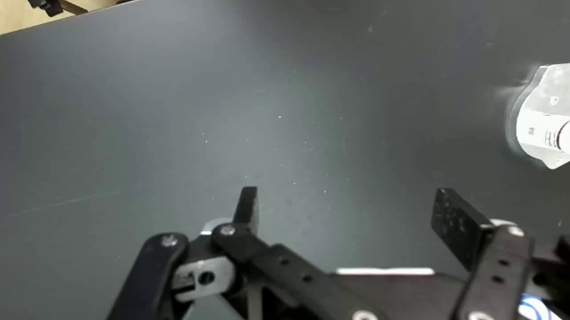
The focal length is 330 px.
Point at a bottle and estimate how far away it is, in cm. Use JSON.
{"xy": [539, 129], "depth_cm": 54.3}
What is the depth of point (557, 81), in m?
0.555
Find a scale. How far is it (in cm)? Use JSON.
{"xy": [551, 95], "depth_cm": 56.1}
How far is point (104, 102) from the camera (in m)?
0.472
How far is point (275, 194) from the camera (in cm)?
55.2
